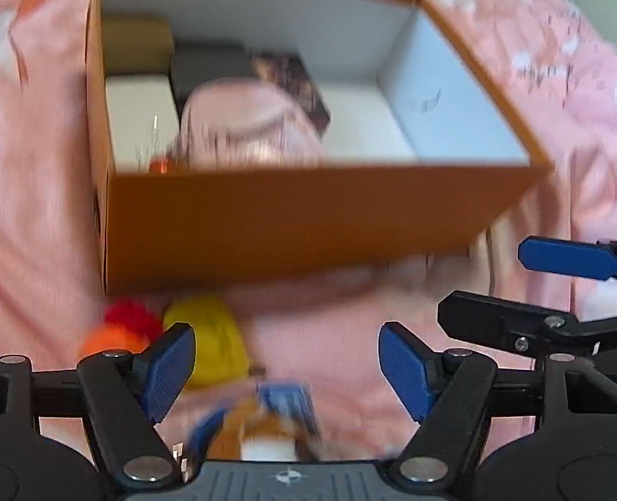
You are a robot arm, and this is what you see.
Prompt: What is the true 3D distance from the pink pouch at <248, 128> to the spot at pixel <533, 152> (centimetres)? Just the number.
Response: 21.1

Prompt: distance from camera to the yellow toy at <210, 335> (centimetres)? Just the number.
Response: 25.7

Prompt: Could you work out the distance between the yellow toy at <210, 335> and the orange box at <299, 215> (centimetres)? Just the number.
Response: 8.5

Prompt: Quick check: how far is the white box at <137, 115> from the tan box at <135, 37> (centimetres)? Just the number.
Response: 6.0

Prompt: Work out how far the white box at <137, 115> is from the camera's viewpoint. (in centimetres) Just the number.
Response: 29.7

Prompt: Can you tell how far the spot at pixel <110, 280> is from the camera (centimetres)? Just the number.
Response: 23.4

